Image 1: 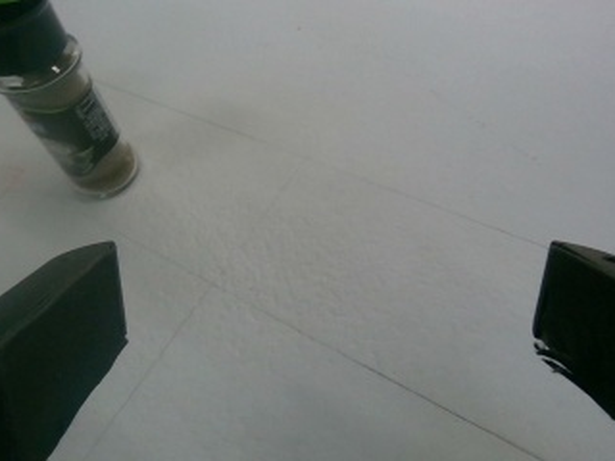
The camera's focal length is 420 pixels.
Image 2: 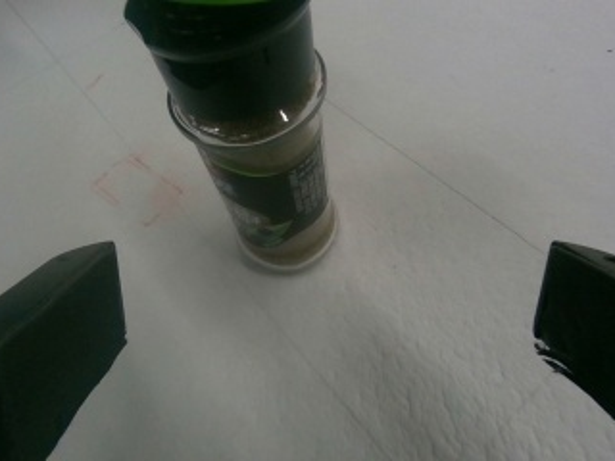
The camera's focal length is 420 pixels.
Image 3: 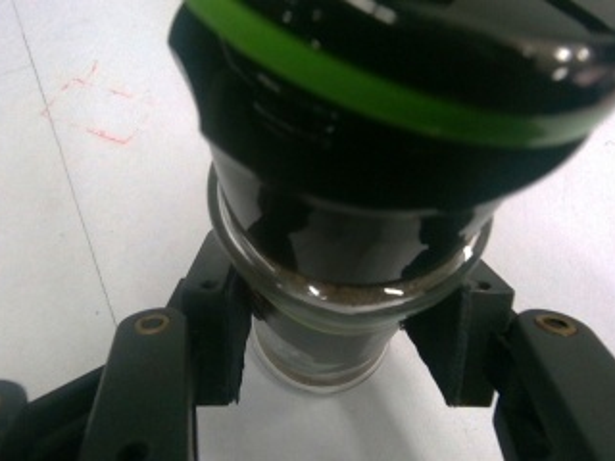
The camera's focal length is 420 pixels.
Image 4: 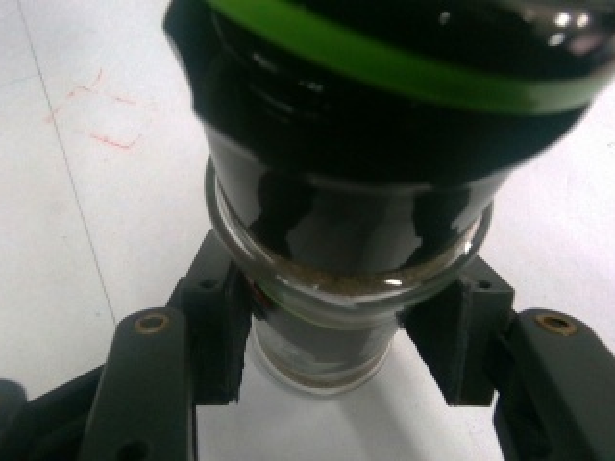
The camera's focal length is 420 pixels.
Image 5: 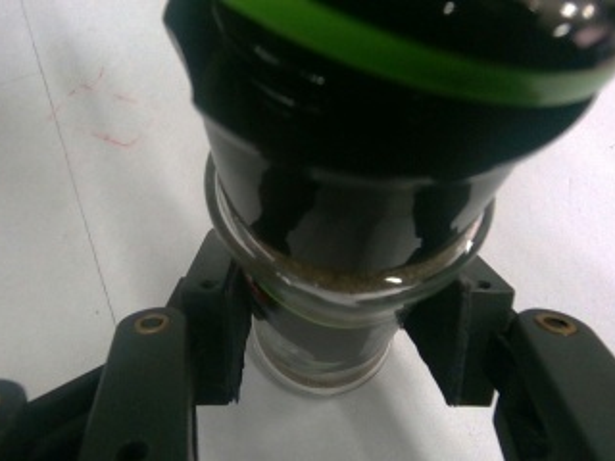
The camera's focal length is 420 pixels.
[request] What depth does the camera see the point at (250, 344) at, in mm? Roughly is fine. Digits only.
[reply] 122
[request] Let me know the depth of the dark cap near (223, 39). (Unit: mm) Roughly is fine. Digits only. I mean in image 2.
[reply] 77
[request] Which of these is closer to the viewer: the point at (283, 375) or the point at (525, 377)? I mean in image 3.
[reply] point at (525, 377)
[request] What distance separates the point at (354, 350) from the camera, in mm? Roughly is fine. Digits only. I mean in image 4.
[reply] 80
